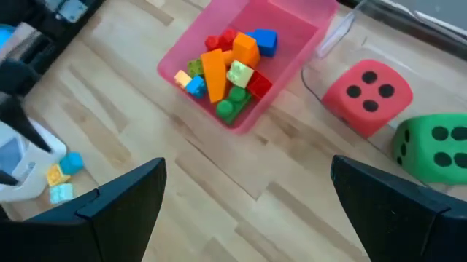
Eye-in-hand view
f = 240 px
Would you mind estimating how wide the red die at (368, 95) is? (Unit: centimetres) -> roughly 8.6 cm
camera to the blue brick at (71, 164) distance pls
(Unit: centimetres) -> I'd say 45.3 cm.
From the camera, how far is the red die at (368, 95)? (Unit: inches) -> About 11.5 in.
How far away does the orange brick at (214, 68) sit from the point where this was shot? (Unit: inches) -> It's about 16.1 in away.
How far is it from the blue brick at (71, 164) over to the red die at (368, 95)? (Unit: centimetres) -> approx 51.6 cm
